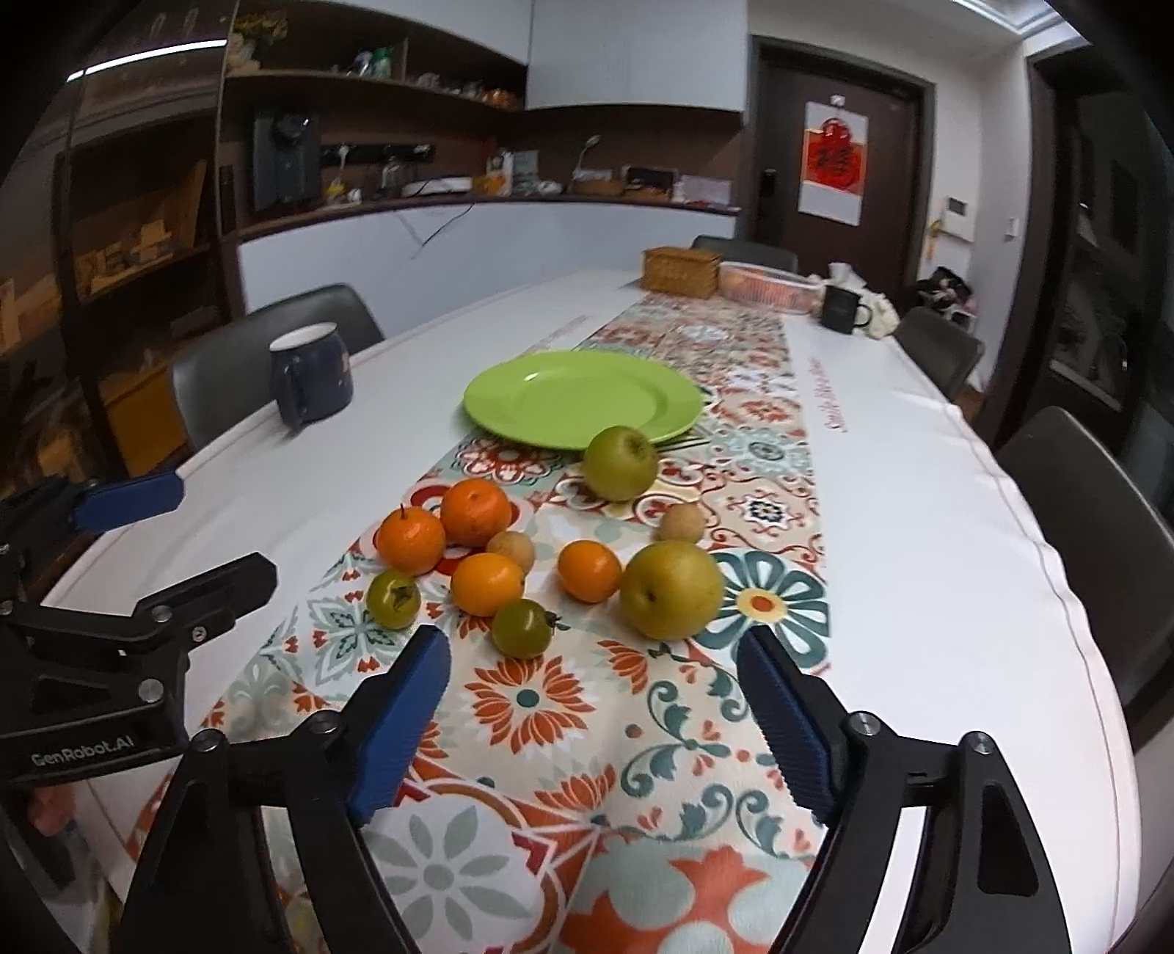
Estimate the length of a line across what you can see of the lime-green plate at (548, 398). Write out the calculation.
Real size: about 21.6 cm
Edge pixels: (464, 403), (700, 396)
Apparent size = sqrt((700 - 464)^2 + (403 - 396)^2) = 236 px
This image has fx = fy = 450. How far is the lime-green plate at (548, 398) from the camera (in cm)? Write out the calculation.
Depth = focal length * real size / apparent size = 450 * 21.6 / 236 = 41.2 cm
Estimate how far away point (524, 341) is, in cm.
58.8
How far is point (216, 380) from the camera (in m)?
0.398
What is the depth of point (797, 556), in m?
0.269
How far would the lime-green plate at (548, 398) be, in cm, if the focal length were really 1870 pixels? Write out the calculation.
Depth = focal length * real size / apparent size = 1870 * 21.6 / 236 = 171.2 cm
